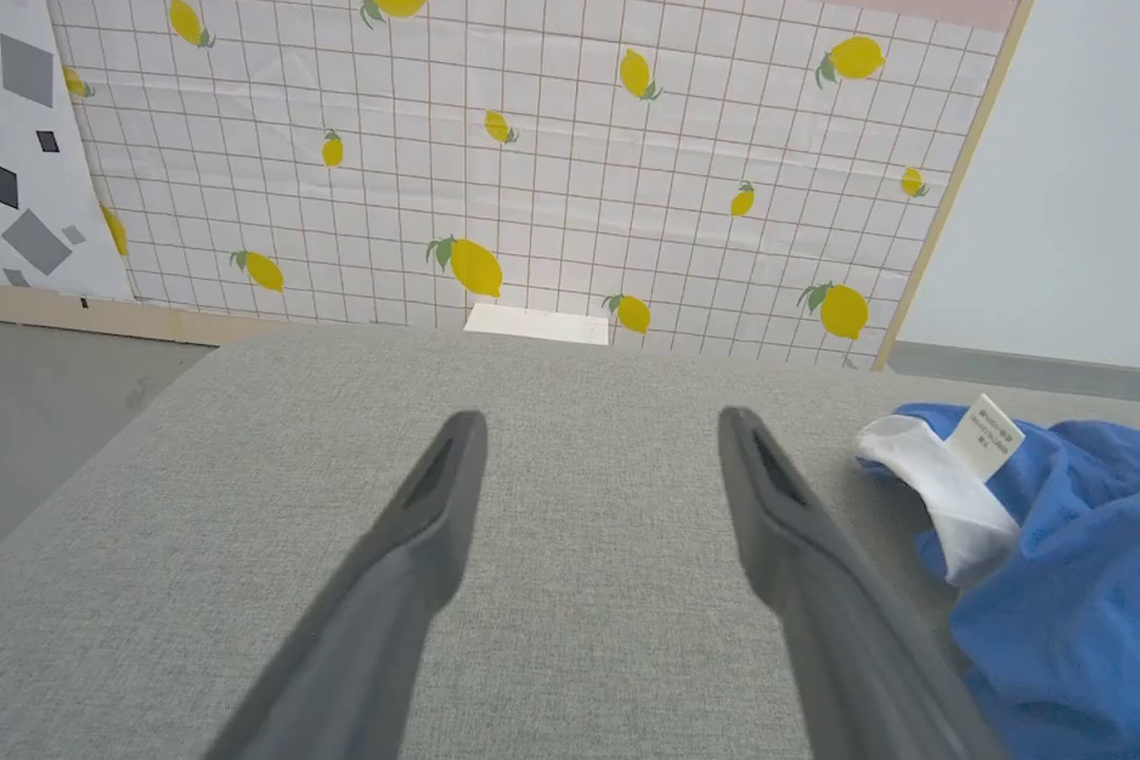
Query: Is the measured width of the small white sewn-in label located at (987, 438) below 5 cm? (Y/N)
Result: Y
Query: which way would the small white sewn-in label located at (987, 438) have to go, left or right, to be in the middle of the frame horizontally?
Result: left
